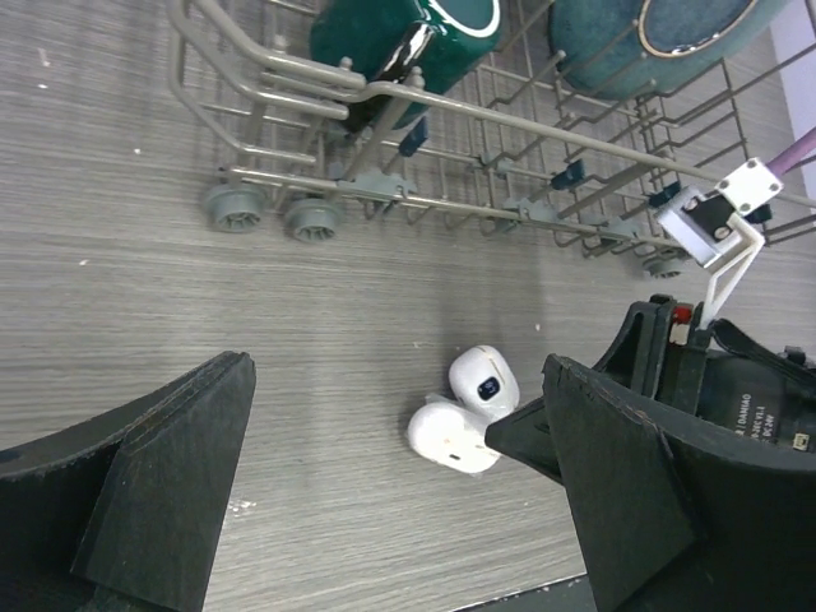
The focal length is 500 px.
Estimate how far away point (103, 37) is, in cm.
29.1
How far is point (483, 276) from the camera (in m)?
0.386
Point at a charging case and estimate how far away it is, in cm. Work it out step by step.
Location: (482, 381)
Opposite edges: (458, 398), (510, 370)
Span in the image = sqrt((510 - 458)^2 + (398 - 370)^2) = 59 px
Actual span ≈ 4.1 cm
Distance from the camera = focal length * actual span / span in the image = 500 * 4.1 / 59 = 34.7 cm
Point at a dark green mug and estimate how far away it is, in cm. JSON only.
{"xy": [372, 32], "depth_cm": 26.4}
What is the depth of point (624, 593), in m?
0.097
